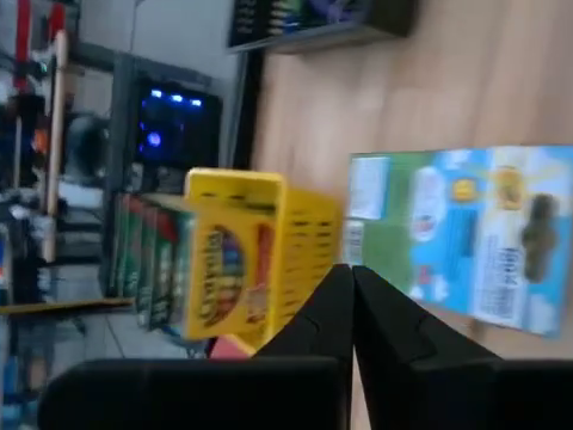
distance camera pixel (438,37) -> about 0.209 metres
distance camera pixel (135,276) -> about 0.270 metres
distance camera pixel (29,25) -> about 3.035 metres
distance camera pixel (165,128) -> about 2.353 metres
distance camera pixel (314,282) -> about 0.256 metres
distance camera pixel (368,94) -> about 0.252 metres
